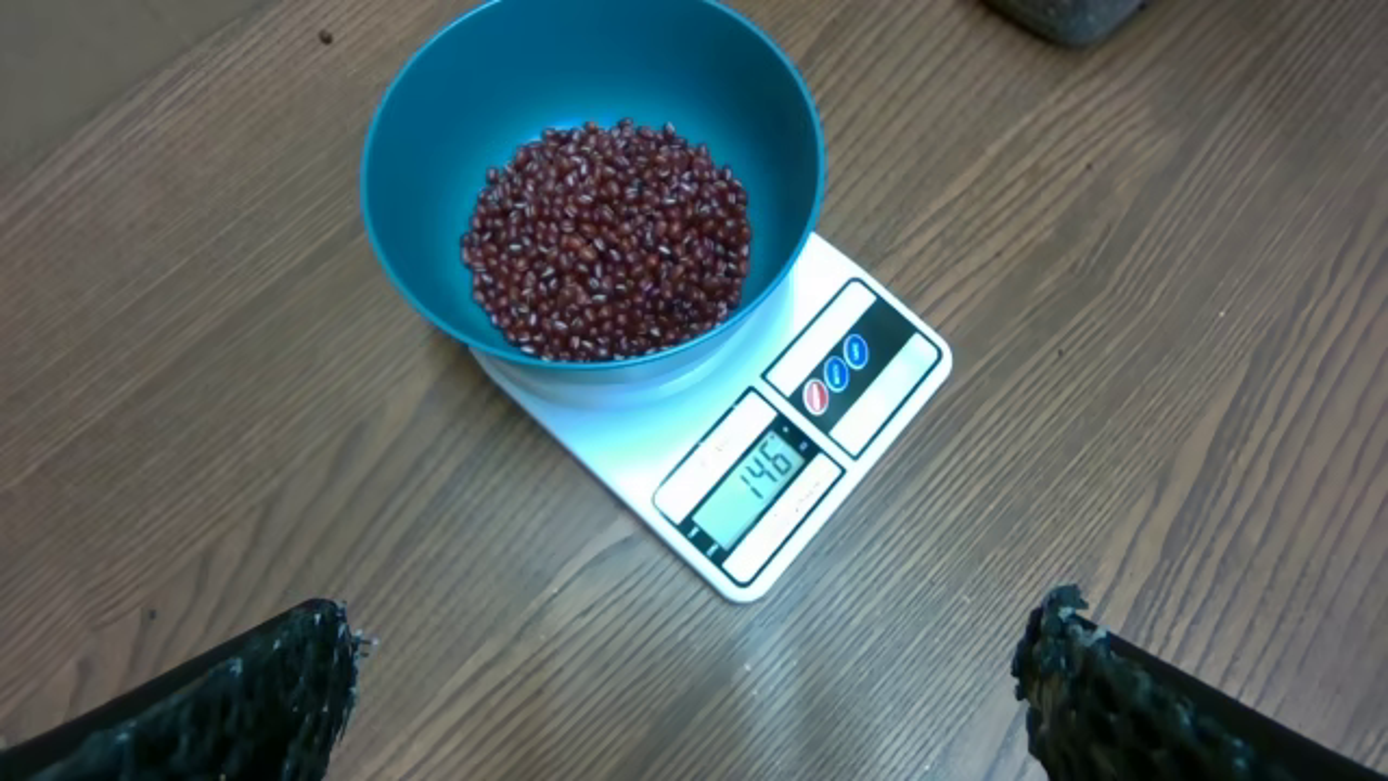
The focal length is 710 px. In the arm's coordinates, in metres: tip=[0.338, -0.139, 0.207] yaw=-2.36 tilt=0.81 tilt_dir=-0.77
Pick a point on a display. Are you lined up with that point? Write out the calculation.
Display: pixel (768, 467)
Going straight down, the gripper lands at: (701, 646)
Error right in the picture ≈ 0.028 m
Error up in the picture ≈ 0.074 m
Picture right, in the arm's axes = (cos(yaw), sin(yaw)) = (cos(-2.36), sin(-2.36)) = (-0.710, -0.704)
Picture up, in the arm's axes = (-sin(yaw), cos(yaw)) = (0.704, -0.710)
Move = error right × picture right + error up × picture up = 0.028 × (-0.710, -0.704) + 0.074 × (0.704, -0.710) = (0.032, -0.072) m
Goal = tip + move = (0.338, -0.139) + (0.032, -0.072) = (0.370, -0.211) m
Length of the move = √(0.032² + (-0.072)²) = 0.079 m
Lined up (within 0.02 m)? 0.079 ≥ 0.02, so no
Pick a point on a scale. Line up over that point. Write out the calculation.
Scale: pixel (734, 434)
Going straight down, the gripper lands at: (701, 646)
Error right in the picture ≈ 0.013 m
Error up in the picture ≈ 0.087 m
Picture right, in the arm's axes = (cos(yaw), sin(yaw)) = (cos(-2.36), sin(-2.36)) = (-0.710, -0.704)
Picture up, in the arm's axes = (-sin(yaw), cos(yaw)) = (0.704, -0.710)
Move = error right × picture right + error up × picture up = 0.013 × (-0.710, -0.704) + 0.087 × (0.704, -0.710) = (0.052, -0.071) m
Goal = tip + move = (0.338, -0.139) + (0.052, -0.071) = (0.390, -0.210) m
Length of the move = √(0.052² + (-0.071)²) = 0.088 m
Lined up before moving (within 0.02 m)? 0.088 ≥ 0.02, so no
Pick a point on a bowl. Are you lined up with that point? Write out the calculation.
Bowl: pixel (543, 63)
Going straight down, the gripper lands at: (701, 646)
Error right in the picture ≈ -0.069 m
Error up in the picture ≈ 0.235 m
Picture right, in the arm's axes = (cos(yaw), sin(yaw)) = (cos(-2.36), sin(-2.36)) = (-0.710, -0.704)
Picture up, in the arm's axes = (-sin(yaw), cos(yaw)) = (0.704, -0.710)
Move = error right × picture right + error up × picture up = -0.069 × (-0.710, -0.704) + 0.235 × (0.704, -0.710) = (0.214, -0.118) m
Goal = tip + move = (0.338, -0.139) + (0.214, -0.118) = (0.552, -0.257) m
Length of the move = √(0.214² + (-0.118)²) = 0.244 m
Lined up (within 0.02 m)? 0.244 ≥ 0.02, so no
